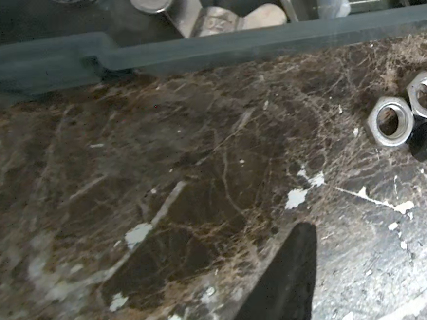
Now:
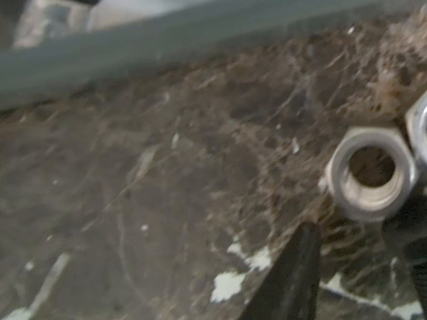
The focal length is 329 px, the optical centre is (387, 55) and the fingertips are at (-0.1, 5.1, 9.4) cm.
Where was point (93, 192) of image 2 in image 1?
[207, 138]
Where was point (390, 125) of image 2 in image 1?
[397, 96]
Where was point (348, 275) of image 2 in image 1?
[370, 187]
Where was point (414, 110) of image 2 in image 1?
[411, 85]
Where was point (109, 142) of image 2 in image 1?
[221, 105]
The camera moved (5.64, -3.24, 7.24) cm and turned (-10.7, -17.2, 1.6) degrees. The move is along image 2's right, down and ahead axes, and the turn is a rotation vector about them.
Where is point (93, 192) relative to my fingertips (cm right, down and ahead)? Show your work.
Match in image 1: (207, 138)
Lens distortion: small
Corrected for the turn = (207, 138) rotated by (10.7, 17.2, -1.6) degrees = (325, 72)
Parallax in x = 325 - 93 = 232 px
Pixels from centre = 325 - 387 = -62 px
Depth = (focal length * move right - pixels from centre * move ahead) / parallax = (329 * 5.64 - (-62) * 7.24) / 232 = (1855.56 - (-448.88)) / 232 = 2304.44 / 232 = 9.9 cm
Right of the camera ~ -8.9 cm
Down from the camera ~ 3.9 cm
From the fingertips = (right, down, depth) - fingertips = (-8.9, 3.9, 9.9) - (-0.1, 5.1, 9.4) = (-8.8, -1.2, 0.5) cm
Is that point where the fingertips would close? no
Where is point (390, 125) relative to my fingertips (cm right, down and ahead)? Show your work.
Match in image 1: (397, 96)
Lens distortion: small
Corrected for the turn = (397, 96) rotated by (10.7, 17.2, -1.6) degrees = (500, 33)
Parallax in x = 500 - 390 = 110 px
Pixels from centre = 500 - 387 = 113 px
Depth = (focal length * move right - pixels from centre * move ahead) / parallax = (329 * 5.64 - 113 * 7.24) / 110 = (1855.56 - 818.12) / 110 = 1037.44 / 110 = 9.4 cm
Right of the camera = (x - centre x) * depth / focal length = (390 - 387) * 9.4 / 329 = 0.1 cm
Down from the camera = (y - centre y) * depth / focal length = (125 - 55) * 9.4 / 329 = 2.0 cm
From the fingertips = (right, down, depth) - fingertips = (0.1, 2.0, 9.4) - (-0.1, 5.1, 9.4) = (0.2, -3.1, 0.0) cm
Is that point where the fingertips would close? no
